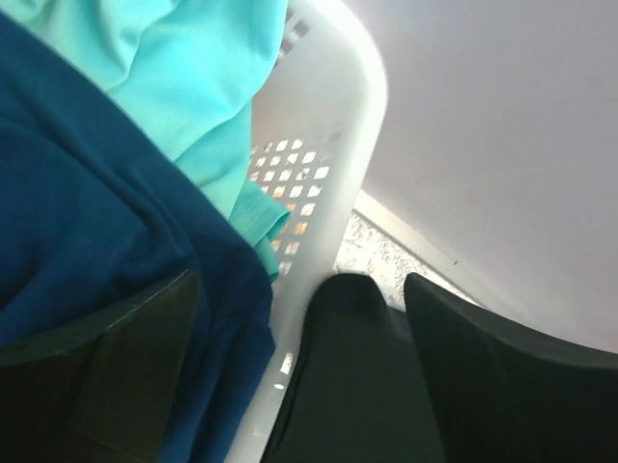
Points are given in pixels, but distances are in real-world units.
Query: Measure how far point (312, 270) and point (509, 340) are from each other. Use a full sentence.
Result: Point (312, 270) and point (509, 340) sit about 9.7 cm from each other.
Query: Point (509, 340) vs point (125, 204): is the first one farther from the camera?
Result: no
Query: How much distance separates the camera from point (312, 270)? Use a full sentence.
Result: The distance between the lens and point (312, 270) is 17.0 cm.
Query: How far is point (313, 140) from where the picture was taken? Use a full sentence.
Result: Looking through the camera, point (313, 140) is about 19.4 cm away.
